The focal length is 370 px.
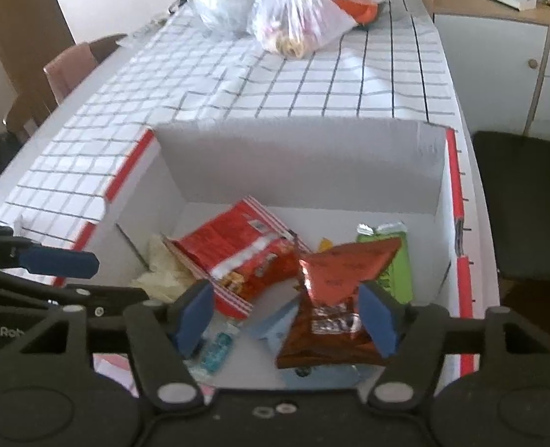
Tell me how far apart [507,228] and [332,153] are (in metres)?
0.56

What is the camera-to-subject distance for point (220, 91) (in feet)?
1.83

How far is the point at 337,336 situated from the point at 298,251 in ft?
0.36

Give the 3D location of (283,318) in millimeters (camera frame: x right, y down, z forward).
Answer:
(6, 74, 279)

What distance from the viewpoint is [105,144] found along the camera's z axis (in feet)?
1.77

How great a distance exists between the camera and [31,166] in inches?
22.05

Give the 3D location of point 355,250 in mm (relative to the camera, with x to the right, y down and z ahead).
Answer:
(55, 19, 246)

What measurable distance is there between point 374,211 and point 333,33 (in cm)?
35.5

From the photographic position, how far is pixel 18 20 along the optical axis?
68.07 inches

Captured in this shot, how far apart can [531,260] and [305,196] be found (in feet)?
1.79

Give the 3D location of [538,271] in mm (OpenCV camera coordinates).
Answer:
(517, 104, 585)

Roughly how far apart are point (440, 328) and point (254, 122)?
264mm

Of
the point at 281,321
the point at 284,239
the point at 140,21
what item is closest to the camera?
the point at 281,321

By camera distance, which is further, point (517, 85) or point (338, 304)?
point (517, 85)

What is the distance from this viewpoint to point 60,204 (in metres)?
0.47

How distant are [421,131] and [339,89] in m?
0.27

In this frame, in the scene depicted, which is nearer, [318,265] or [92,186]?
[318,265]

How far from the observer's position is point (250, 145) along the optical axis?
1.082ft

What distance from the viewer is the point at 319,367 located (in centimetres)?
25.5

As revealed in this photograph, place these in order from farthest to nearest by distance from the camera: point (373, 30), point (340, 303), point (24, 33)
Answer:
1. point (24, 33)
2. point (373, 30)
3. point (340, 303)

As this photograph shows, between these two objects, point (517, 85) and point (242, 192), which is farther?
point (517, 85)

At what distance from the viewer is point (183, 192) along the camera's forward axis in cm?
40.2

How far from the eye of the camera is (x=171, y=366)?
2.60 inches
